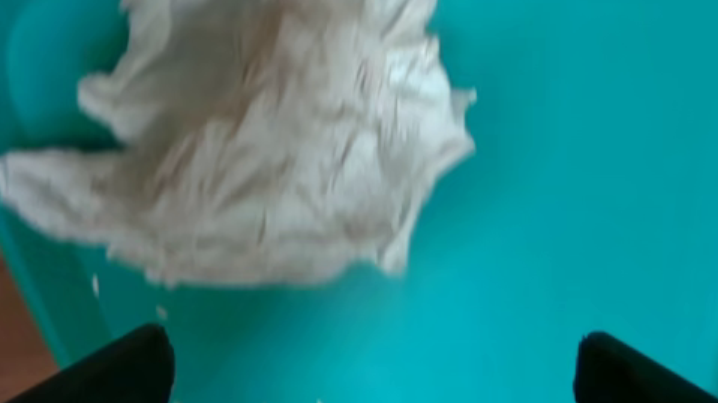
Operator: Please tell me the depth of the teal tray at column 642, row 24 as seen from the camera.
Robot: About 6.8in
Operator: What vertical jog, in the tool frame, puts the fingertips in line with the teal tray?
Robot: Up 1.8in
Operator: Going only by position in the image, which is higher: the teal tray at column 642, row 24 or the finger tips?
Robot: The teal tray at column 642, row 24
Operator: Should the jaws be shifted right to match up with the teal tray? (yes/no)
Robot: Yes
